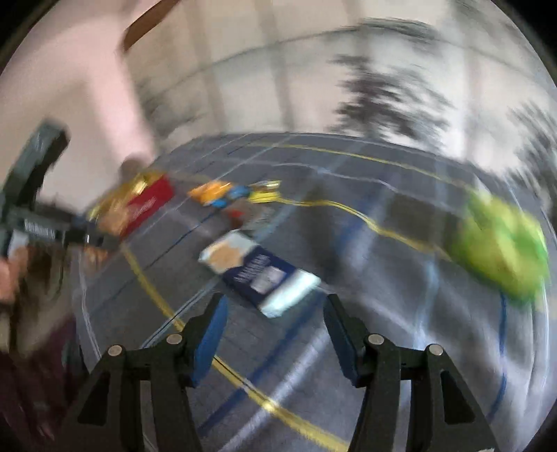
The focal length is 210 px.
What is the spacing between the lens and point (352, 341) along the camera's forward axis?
73 millimetres

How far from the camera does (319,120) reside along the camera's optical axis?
0.960m

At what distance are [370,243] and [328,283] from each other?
2.90 inches

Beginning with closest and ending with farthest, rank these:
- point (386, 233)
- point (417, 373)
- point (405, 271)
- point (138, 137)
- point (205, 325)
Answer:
point (417, 373)
point (205, 325)
point (405, 271)
point (386, 233)
point (138, 137)

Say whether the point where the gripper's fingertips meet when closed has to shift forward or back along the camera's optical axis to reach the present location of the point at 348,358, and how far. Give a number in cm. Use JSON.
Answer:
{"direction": "back", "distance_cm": 6.0}

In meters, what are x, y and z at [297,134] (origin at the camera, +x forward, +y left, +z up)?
(0.572, -0.067, 0.314)

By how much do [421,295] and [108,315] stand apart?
34.5 centimetres

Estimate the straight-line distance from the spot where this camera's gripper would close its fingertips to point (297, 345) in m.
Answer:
0.051

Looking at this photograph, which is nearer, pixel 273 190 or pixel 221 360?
pixel 221 360

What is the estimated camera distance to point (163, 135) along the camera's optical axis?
1.773m

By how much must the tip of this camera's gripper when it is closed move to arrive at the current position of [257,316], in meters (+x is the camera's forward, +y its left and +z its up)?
(0.048, 0.016, -0.029)

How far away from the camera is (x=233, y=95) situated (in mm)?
1102

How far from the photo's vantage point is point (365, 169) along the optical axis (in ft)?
1.125

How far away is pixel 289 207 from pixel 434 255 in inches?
7.78

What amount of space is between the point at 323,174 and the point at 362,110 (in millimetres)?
715

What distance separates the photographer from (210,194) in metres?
0.322

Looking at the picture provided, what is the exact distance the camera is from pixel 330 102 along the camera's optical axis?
84.6 cm

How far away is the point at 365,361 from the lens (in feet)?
0.214

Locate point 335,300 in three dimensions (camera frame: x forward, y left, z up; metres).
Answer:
(0.100, -0.030, -0.030)

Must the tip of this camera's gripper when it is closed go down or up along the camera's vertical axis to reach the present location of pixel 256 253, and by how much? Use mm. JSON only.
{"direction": "up", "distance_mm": 23}

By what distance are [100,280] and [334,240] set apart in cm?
33.9

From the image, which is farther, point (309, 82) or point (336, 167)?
point (309, 82)

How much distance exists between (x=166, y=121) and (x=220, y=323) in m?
2.174

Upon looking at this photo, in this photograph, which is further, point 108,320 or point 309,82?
point 309,82

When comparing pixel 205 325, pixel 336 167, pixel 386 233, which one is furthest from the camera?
pixel 336 167

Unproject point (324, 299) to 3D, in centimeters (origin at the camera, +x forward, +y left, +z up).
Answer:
(17.4, -4.2, -5.0)

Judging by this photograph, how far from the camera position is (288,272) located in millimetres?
191
